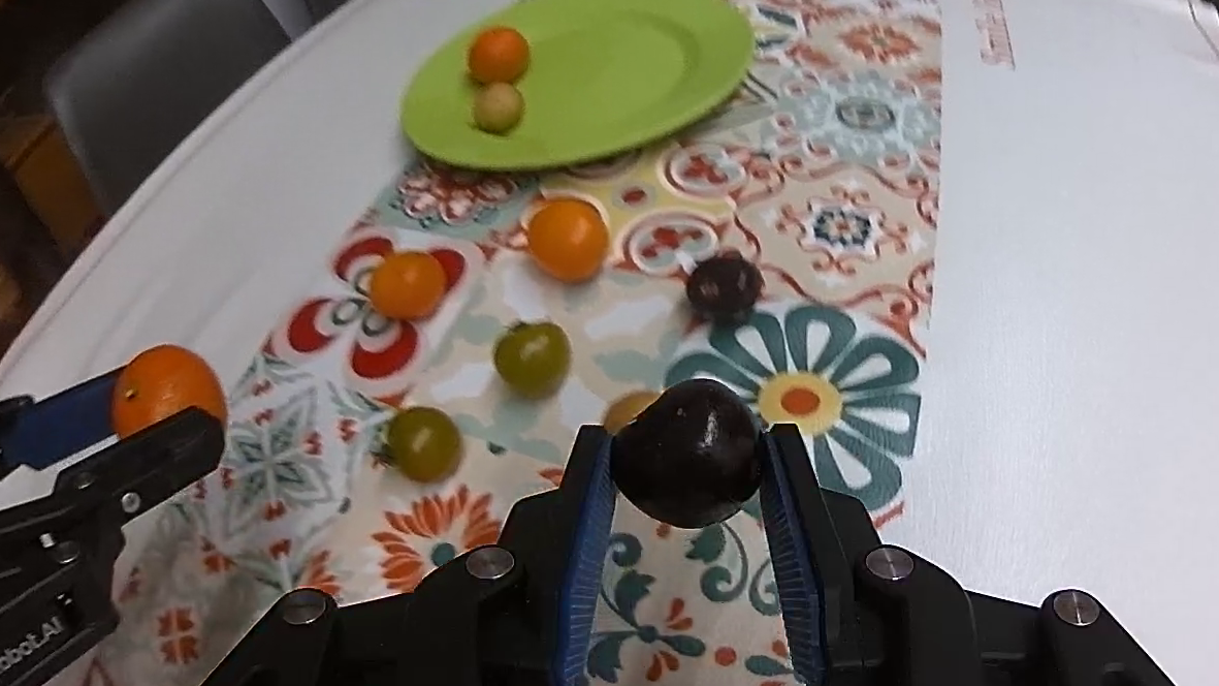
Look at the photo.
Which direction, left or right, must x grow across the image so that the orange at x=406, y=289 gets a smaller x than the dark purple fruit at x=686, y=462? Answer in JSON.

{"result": "right"}

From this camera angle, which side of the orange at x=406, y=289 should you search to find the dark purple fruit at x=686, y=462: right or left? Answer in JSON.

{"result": "right"}

